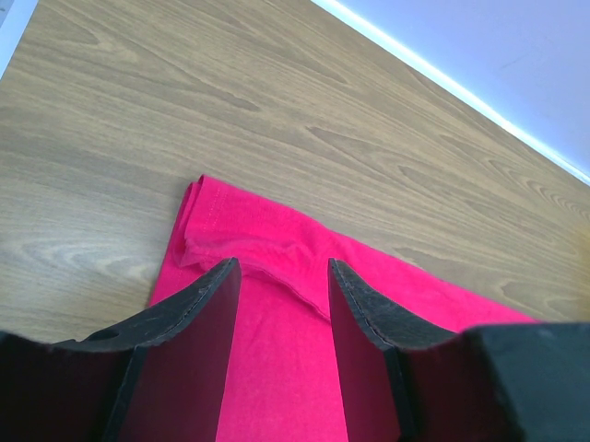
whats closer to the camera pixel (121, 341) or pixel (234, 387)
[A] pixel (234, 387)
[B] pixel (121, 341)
B
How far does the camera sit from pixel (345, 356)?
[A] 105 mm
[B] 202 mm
A
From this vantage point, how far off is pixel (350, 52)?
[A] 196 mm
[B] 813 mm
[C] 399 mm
C
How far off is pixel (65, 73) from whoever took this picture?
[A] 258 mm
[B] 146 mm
A
